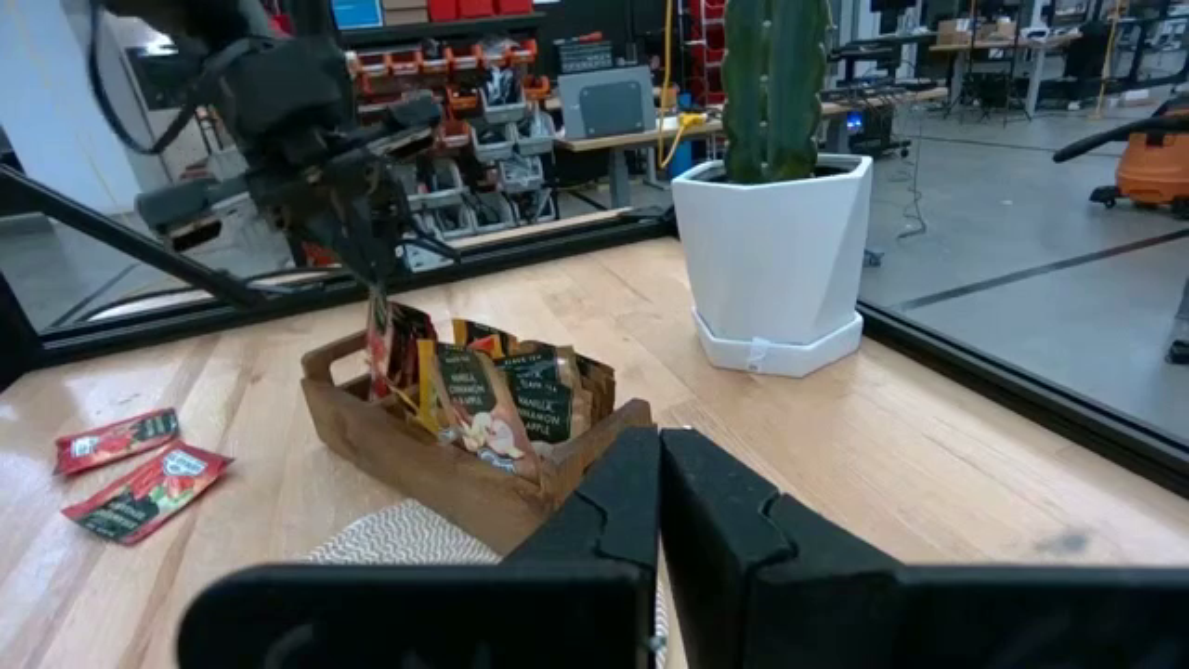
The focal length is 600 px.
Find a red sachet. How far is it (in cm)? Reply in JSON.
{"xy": [138, 502], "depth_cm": 38.0}
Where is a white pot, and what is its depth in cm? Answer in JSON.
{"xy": [773, 235], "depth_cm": 39.9}
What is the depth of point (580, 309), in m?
0.604
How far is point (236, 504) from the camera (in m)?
0.372
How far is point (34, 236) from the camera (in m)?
4.204
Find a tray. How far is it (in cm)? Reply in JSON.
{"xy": [496, 504], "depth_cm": 29.6}
